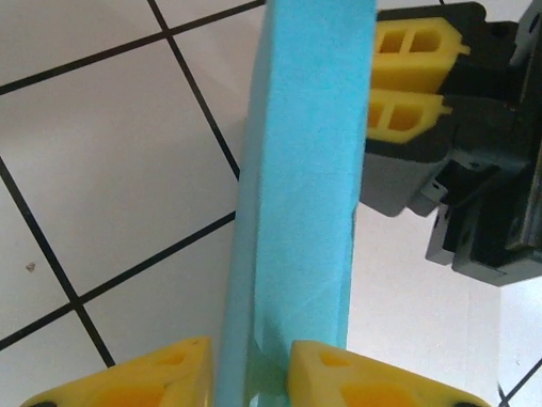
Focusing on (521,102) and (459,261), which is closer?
(521,102)

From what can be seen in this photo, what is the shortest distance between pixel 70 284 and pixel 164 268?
0.043m

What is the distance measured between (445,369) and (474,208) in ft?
0.543

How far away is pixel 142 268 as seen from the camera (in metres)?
0.200

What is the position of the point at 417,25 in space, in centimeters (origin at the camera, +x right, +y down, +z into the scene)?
(5.2, -6.3, 15.3)

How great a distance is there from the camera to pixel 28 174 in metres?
0.182

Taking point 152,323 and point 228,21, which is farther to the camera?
point 228,21

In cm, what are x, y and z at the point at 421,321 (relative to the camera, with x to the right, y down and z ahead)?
(9.4, 7.4, 26.9)

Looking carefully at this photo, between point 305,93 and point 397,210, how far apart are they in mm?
92

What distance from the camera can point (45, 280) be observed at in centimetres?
18.1

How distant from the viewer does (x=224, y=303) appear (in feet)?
0.704

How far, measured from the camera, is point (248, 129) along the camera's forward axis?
16.9 cm

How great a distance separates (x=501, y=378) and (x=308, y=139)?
27.8 cm

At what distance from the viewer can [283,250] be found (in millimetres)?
96

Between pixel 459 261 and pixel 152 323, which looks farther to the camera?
pixel 152 323

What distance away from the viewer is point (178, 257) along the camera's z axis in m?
0.208

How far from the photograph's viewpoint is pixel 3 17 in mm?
183

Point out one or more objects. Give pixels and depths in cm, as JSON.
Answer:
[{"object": "upright teal wall", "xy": [306, 160], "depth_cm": 10.0}]
